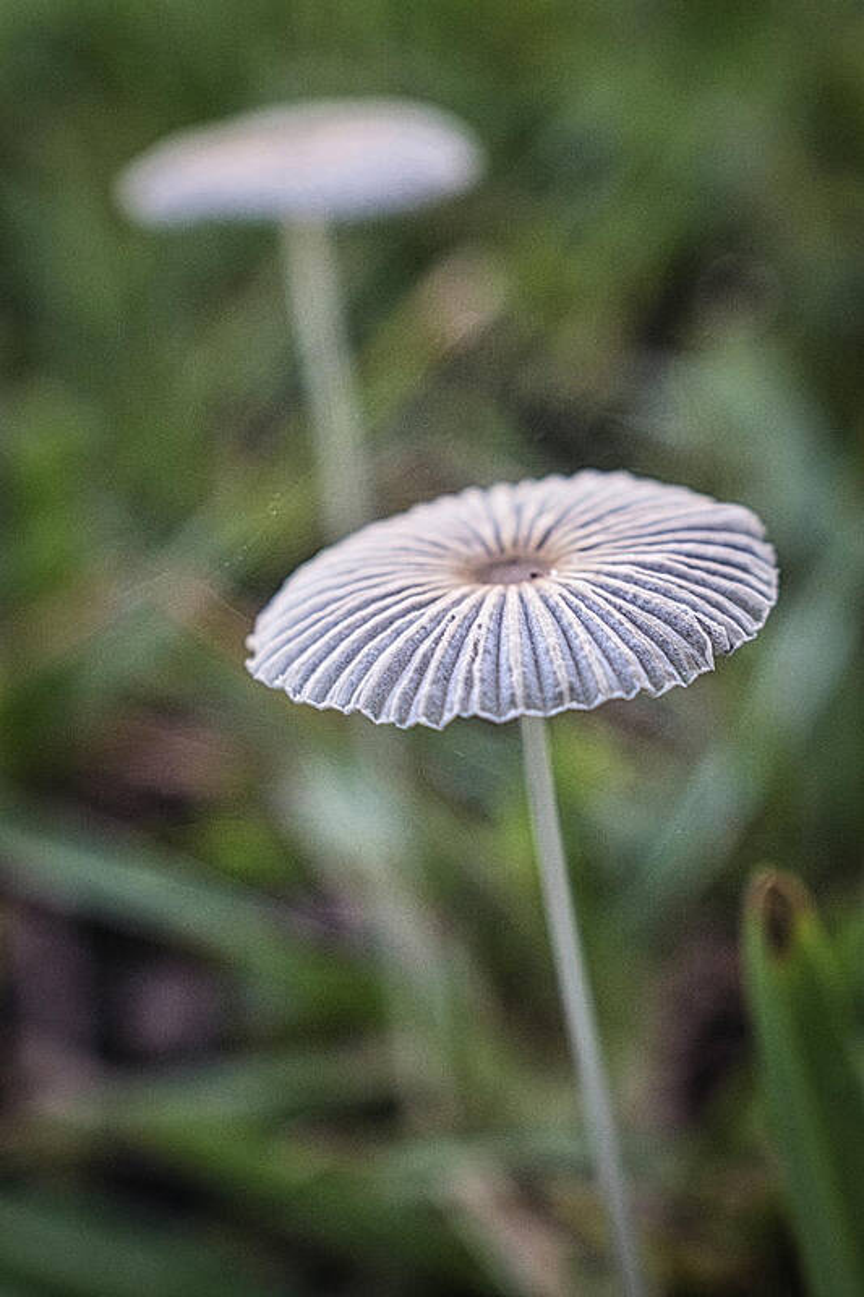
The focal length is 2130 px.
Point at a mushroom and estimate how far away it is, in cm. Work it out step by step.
Position in the image: (305, 203)
Opposite edges: (295, 106), (347, 530)
Span in the image = sqrt((347 - 295)^2 + (530 - 106)^2) = 427 px
True span: about 2.5 cm
Depth = focal length * true span / span in the image = 2130 * 2.5 / 427 = 12.5 cm
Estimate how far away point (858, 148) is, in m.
0.166
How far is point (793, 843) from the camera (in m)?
0.113
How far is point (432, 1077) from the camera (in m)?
0.108
